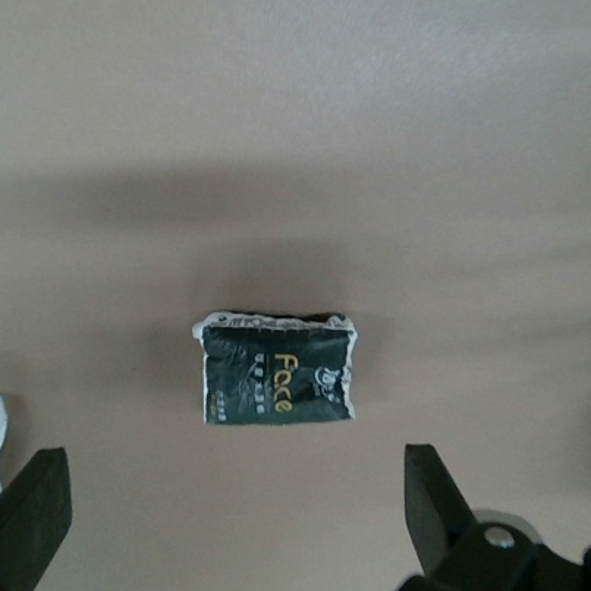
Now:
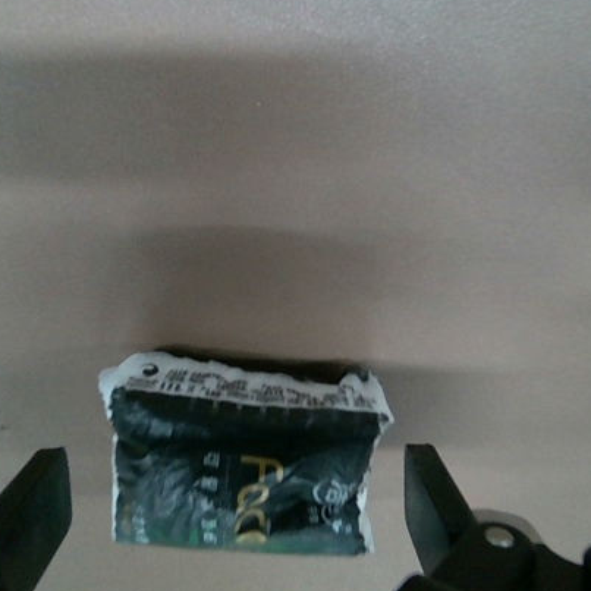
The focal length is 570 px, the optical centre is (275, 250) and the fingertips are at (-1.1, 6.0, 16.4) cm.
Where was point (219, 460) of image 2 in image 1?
[263, 358]
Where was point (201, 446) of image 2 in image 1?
[253, 352]
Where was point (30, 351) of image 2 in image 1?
[152, 318]
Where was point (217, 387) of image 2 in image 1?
[260, 323]
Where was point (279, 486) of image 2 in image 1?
[296, 372]
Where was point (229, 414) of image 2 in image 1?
[267, 335]
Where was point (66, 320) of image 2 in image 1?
[173, 298]
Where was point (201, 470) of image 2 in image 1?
[254, 365]
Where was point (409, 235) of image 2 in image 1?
[362, 237]
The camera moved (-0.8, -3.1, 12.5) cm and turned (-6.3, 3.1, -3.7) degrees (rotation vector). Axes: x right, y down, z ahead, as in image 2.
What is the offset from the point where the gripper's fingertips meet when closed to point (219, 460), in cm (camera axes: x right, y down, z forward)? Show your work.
Match in image 1: (263, 358)
Lens distortion: small
With the camera's turn undone = (263, 358) rotated by (6.3, -3.1, 3.7) degrees = (228, 292)
Parallax in y = 292 - 460 = -168 px
Pixels from centre = 292 - 250 = 42 px
Depth = (focal length * move down - pixels from centre * move ahead) / parallax = (570 * (-3.1) - 42 * 12.5) / (-168) = (-1767 - 525) / (-168) = -2292 / (-168) = 13.6 cm
Right of the camera = (x - centre x) * depth / focal length = (219 - 275) * 13.6 / 570 = -1.3 cm
Down from the camera = (y - centre y) * depth / focal length = (460 - 250) * 13.6 / 570 = 5.0 cm
Offset = (right, down, depth) - fingertips = (-1.3, 5.0, 13.6) - (-1.1, 6.0, 16.4) = (-0.2, -1.0, -2.8) cm
If I closed now, would that point be between the fingertips? maybe
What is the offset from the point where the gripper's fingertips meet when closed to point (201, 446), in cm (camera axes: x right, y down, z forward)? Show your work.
Match in image 1: (253, 352)
Lens distortion: small
With the camera's turn undone = (253, 352) rotated by (6.3, -3.1, 3.7) degrees = (218, 286)
Parallax in y = 286 - 446 = -160 px
Pixels from centre = 286 - 250 = 36 px
Depth = (focal length * move down - pixels from centre * move ahead) / parallax = (570 * (-3.1) - 36 * 12.5) / (-160) = (-1767 - 450) / (-160) = -2217 / (-160) = 13.9 cm
Right of the camera = (x - centre x) * depth / focal length = (201 - 275) * 13.9 / 570 = -1.8 cm
Down from the camera = (y - centre y) * depth / focal length = (446 - 250) * 13.9 / 570 = 4.8 cm
Offset = (right, down, depth) - fingertips = (-1.8, 4.8, 13.9) - (-1.1, 6.0, 16.4) = (-0.7, -1.2, -2.5) cm
If I closed now, would that point be between the fingertips? maybe
